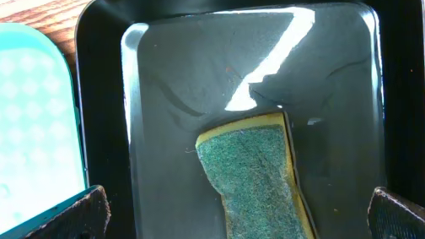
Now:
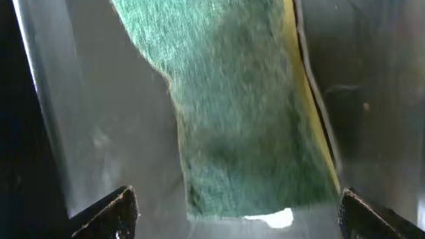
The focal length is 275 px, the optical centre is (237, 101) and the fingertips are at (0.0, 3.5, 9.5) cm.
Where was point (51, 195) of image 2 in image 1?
out of view
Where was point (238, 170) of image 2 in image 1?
out of view
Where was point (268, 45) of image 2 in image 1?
[278, 181]
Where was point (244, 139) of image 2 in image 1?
[267, 234]
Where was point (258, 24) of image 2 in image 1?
[273, 172]
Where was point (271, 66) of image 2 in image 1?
[280, 192]
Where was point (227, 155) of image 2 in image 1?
out of view
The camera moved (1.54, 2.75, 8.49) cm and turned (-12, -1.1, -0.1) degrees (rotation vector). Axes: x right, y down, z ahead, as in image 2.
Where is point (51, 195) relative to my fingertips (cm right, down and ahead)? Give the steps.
In image 1: out of view, so can't triangulate
Depth ~ 12.6 cm
Right of the camera = (x - centre x) * depth / focal length = (51 - 237) * 12.6 / 275 = -8.5 cm
Down from the camera = (y - centre y) * depth / focal length = (195 - 101) * 12.6 / 275 = 4.3 cm
From the fingertips = (right, down, depth) - fingertips = (-8.5, 4.3, 12.6) - (0.0, 3.5, 9.5) = (-8.5, 0.8, 3.1) cm
Between the fingers? no
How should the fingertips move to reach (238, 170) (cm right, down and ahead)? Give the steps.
In image 1: out of view, so can't triangulate
Depth ~ 8.4 cm
Right of the camera = (x - centre x) * depth / focal length = (238 - 237) * 8.4 / 275 = 0.0 cm
Down from the camera = (y - centre y) * depth / focal length = (170 - 101) * 8.4 / 275 = 2.1 cm
From the fingertips = (right, down, depth) - fingertips = (0.0, 2.1, 8.4) - (0.0, 3.5, 9.5) = (0.0, -1.4, -1.1) cm
Between the fingers? maybe
